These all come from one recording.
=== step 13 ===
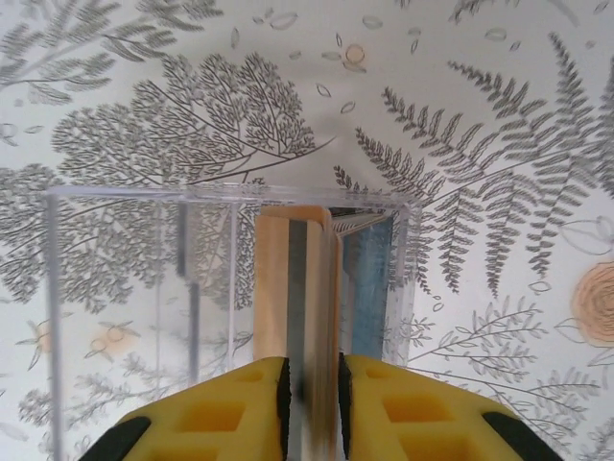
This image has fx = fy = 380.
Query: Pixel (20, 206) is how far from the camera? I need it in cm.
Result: approximately 15.9 centimeters
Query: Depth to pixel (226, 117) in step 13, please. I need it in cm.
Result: approximately 15.6 centimeters
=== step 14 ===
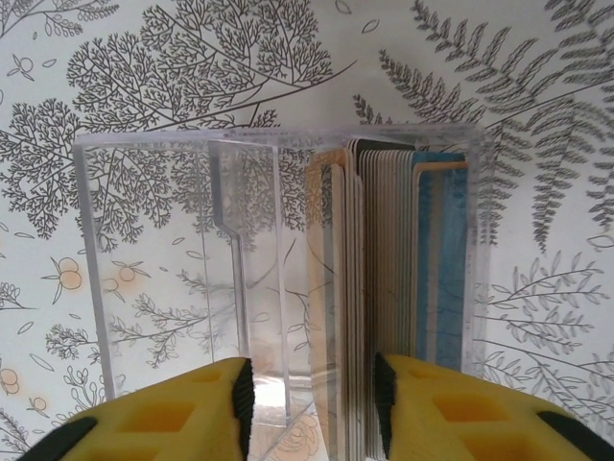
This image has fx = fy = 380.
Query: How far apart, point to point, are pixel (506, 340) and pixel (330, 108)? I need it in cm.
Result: approximately 11.4 centimeters
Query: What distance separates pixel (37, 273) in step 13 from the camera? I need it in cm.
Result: approximately 16.3 centimeters
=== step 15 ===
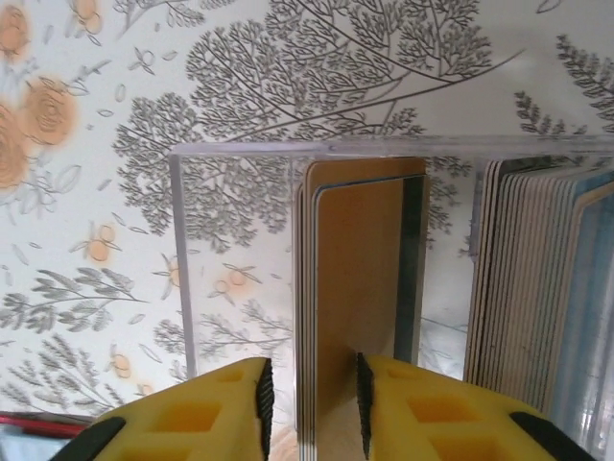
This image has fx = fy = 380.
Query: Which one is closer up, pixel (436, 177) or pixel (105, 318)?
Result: pixel (436, 177)
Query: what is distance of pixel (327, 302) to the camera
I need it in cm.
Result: approximately 8.5 centimeters
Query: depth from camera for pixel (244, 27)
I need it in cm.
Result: approximately 13.7 centimeters
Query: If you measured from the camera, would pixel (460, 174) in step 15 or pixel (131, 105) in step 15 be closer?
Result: pixel (460, 174) in step 15
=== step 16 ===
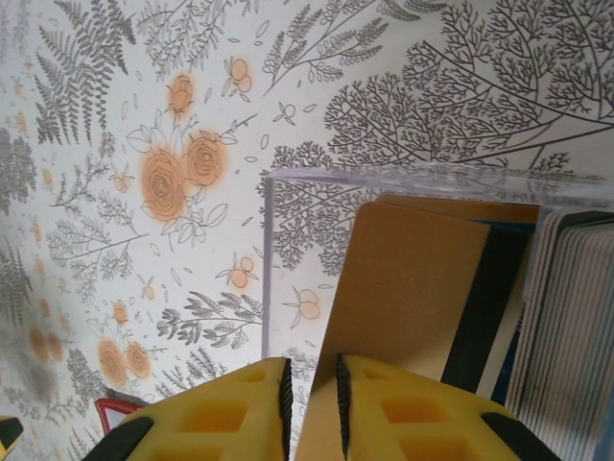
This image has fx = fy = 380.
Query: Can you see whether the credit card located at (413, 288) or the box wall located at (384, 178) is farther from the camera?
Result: the box wall
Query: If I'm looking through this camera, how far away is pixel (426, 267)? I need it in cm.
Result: approximately 8.7 centimeters
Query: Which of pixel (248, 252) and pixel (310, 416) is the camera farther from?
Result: pixel (248, 252)
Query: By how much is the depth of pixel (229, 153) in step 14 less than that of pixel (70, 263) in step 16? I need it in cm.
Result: 16.5 centimeters
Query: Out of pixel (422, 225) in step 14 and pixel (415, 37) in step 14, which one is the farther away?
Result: pixel (415, 37) in step 14
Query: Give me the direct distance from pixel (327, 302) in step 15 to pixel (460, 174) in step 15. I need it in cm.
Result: approximately 7.0 centimeters
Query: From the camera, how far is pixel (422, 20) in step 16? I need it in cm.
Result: approximately 13.3 centimeters
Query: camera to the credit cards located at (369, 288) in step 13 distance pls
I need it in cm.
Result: approximately 16.5 centimeters
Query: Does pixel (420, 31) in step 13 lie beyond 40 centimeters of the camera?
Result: no
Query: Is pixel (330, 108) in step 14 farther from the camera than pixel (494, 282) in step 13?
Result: no
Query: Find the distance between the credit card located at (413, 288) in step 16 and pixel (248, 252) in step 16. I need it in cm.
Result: approximately 12.5 centimeters
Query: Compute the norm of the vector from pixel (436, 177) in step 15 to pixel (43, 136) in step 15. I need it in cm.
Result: approximately 18.0 centimeters
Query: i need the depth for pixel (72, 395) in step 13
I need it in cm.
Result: approximately 17.0 centimeters
